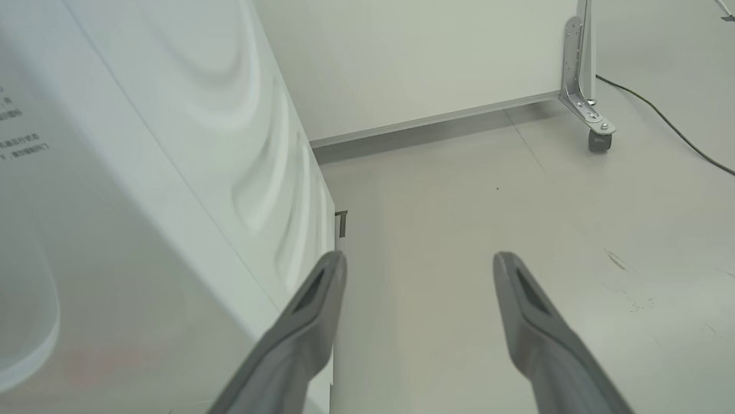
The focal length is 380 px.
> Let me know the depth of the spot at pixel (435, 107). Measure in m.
0.916 m
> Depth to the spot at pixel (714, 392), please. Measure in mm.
392 mm
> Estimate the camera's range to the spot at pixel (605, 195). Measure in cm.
70.7 cm
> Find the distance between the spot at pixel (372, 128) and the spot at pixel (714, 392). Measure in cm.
80.4 cm
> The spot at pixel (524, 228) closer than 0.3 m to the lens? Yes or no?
no
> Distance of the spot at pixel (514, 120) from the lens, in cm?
101.1 cm
